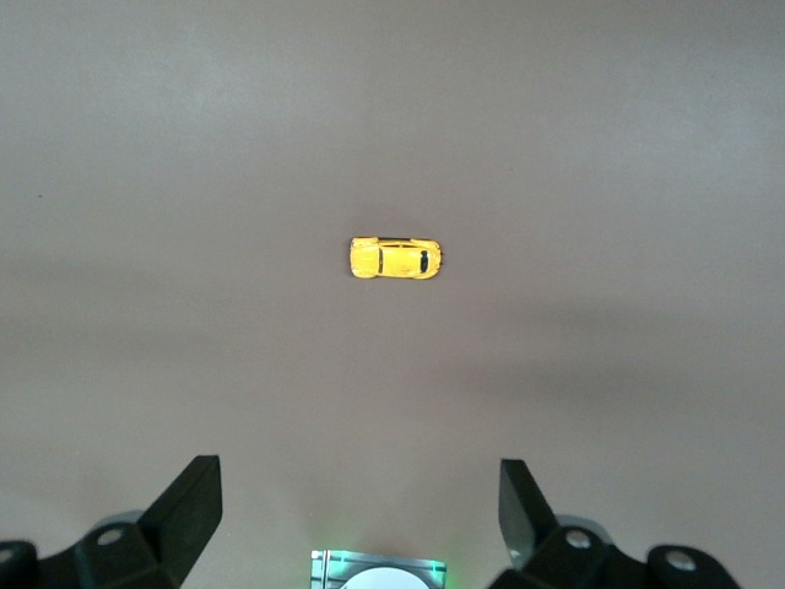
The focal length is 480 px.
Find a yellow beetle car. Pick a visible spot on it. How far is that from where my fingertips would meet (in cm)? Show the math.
Where the fingertips would meet: at (364, 469), depth: about 16.4 cm
Yellow beetle car: at (374, 257), depth: about 54.1 cm
Forward = object depth - fingertip depth = 54.1 - 16.4 = 37.7 cm
Right of the fingertips: about -1.3 cm
Down from the fingertips: about -10.4 cm
Distance = sqrt(forward^2 + right^2 + down^2) = sqrt(37.7^2 + (-1.3)^2 + (-10.4)^2) = 39.1 cm
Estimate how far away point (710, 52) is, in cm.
50.8
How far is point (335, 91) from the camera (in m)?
0.527
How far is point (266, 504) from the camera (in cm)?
66.7
